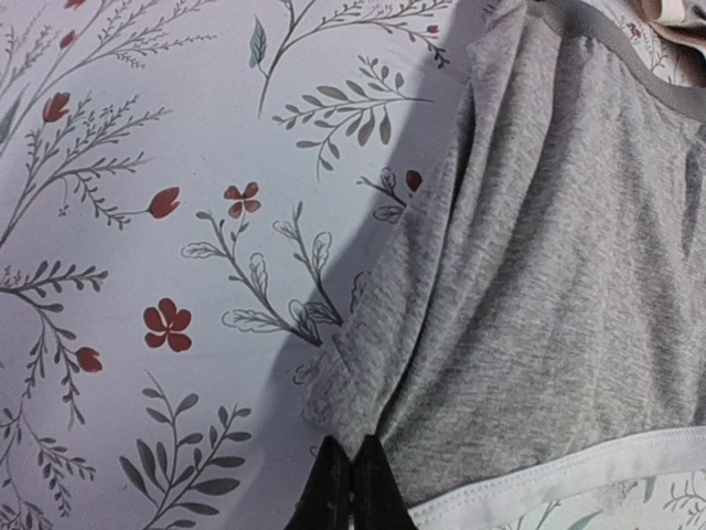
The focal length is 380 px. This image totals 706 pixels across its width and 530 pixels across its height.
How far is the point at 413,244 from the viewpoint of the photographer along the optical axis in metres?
0.105

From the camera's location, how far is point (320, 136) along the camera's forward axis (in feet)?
0.395

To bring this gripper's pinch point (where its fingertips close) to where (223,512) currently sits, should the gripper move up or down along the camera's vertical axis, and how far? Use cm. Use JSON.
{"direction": "down", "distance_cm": 2.6}

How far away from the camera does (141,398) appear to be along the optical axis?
98 millimetres

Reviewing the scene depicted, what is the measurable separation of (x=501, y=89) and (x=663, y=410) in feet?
0.447

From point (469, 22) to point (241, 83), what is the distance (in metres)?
0.104

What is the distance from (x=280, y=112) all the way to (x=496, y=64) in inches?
3.29

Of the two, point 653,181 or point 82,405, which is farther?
point 653,181

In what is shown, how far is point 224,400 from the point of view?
101 millimetres

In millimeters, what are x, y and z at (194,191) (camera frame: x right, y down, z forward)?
(-50, -22, 112)

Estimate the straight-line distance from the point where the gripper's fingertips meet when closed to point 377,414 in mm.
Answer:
14

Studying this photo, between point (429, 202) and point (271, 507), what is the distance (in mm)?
104

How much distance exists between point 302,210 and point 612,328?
0.365 ft

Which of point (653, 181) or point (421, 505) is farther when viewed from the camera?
point (653, 181)

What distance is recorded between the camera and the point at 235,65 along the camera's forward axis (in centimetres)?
12.3

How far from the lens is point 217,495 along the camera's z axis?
0.094 metres

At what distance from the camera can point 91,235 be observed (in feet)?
0.345

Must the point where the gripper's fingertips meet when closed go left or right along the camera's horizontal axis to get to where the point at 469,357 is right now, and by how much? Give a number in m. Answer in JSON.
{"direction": "right", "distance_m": 0.032}

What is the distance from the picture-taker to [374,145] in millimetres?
122

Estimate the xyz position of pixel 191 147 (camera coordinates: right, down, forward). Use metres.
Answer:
(-0.053, -0.038, 0.115)

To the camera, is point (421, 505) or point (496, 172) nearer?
point (421, 505)

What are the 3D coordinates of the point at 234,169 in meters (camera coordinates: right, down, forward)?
(-0.037, -0.029, 0.115)

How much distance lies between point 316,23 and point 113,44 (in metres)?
0.088

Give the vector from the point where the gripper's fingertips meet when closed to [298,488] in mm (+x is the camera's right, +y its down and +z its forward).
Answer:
(-16, 16, 4)

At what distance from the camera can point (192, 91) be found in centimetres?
11.9
